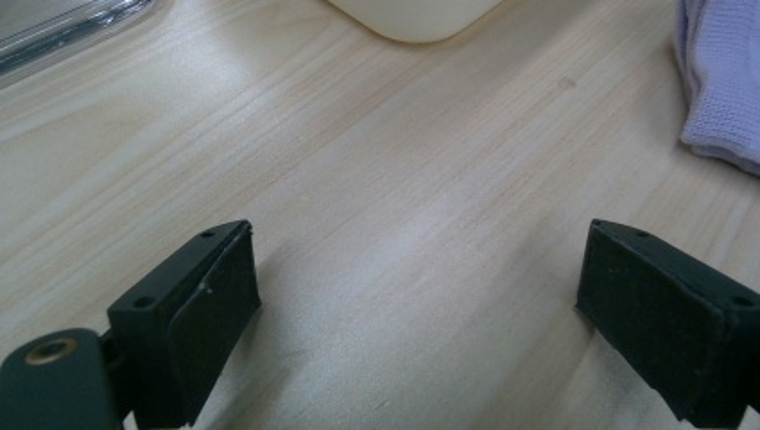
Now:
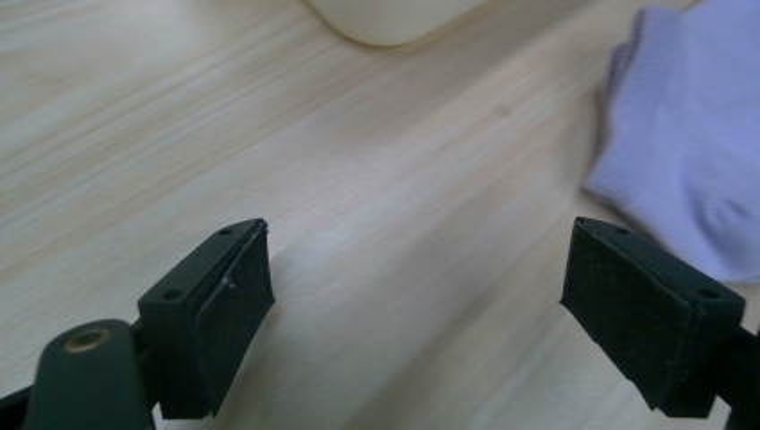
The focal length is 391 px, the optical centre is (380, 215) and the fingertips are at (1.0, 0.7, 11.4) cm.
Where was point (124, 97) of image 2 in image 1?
[190, 128]
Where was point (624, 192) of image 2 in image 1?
[736, 134]
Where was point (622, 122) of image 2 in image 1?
[712, 64]
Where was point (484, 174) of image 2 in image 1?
[563, 146]
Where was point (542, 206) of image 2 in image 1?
[636, 170]
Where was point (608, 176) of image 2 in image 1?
[711, 121]
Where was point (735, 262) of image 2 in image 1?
out of view
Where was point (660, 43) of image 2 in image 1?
out of view
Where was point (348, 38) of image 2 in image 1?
[395, 41]
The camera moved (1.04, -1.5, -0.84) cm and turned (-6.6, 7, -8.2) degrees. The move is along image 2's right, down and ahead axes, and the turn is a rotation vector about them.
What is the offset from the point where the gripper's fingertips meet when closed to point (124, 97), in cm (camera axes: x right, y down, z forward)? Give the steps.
In image 1: (190, 128)
Lens distortion: small
Corrected for the turn = (190, 128) rotated by (6.6, -7, 8.2) degrees = (138, 38)
Disparity in y = 38 - 97 = -59 px
Pixels from centre = 38 - 215 = -177 px
Depth = (focal length · move down - pixels from centre · move ahead) / disparity = (391 · (-1.5) - (-177) · (-0.84)) / (-59) = (-586.5 - 148.68) / (-59) = -735.18 / (-59) = 12.5 cm
Right of the camera = (x - centre x) · depth / focal length = (124 - 380) · 12.5 / 391 = -8.2 cm
Down from the camera = (y - centre y) · depth / focal length = (97 - 215) · 12.5 / 391 = -3.8 cm
Offset = (right, down, depth) - fingertips = (-8.2, -3.8, 12.5) - (1.0, 0.7, 11.4) = (-9.2, -4.5, 1.1) cm
Would the fingertips close on that exact spot? no
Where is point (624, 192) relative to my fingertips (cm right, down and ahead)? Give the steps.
In image 1: (736, 134)
Lens distortion: small
Corrected for the turn = (736, 134) rotated by (6.6, -7, 8.2) degrees = (674, 141)
Disparity in y = 141 - 192 = -51 px
Pixels from centre = 141 - 215 = -74 px
Depth = (focal length · move down - pixels from centre · move ahead) / disparity = (391 · (-1.5) - (-74) · (-0.84)) / (-51) = (-586.5 - 62.16) / (-51) = -648.66 / (-51) = 12.7 cm
Right of the camera = (x - centre x) · depth / focal length = (624 - 380) · 12.7 / 391 = 7.9 cm
Down from the camera = (y - centre y) · depth / focal length = (192 - 215) · 12.7 / 391 = -0.7 cm
Offset = (right, down, depth) - fingertips = (7.9, -0.7, 12.7) - (1.0, 0.7, 11.4) = (6.9, -1.4, 1.3) cm
Would the fingertips close on that exact spot? no
